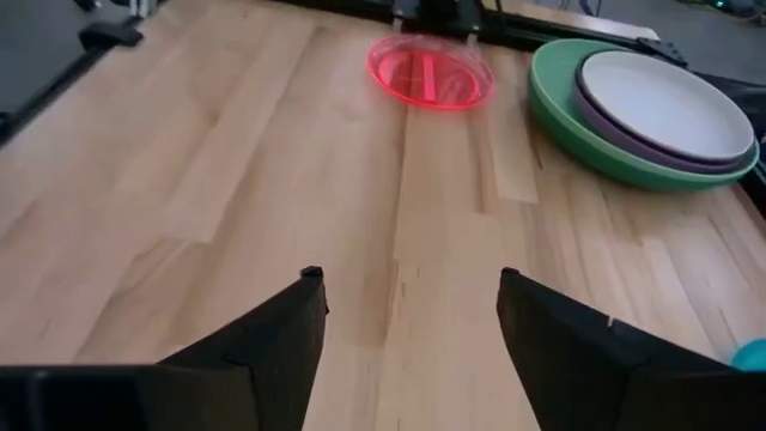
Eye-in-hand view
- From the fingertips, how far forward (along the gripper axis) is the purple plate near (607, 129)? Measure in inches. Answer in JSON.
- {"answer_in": 11.8}
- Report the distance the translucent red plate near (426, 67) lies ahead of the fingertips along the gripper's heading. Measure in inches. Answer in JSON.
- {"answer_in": 16.8}
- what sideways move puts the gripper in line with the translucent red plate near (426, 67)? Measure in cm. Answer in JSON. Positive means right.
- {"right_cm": 4.6}
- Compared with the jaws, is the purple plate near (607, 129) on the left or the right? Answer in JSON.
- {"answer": "right"}
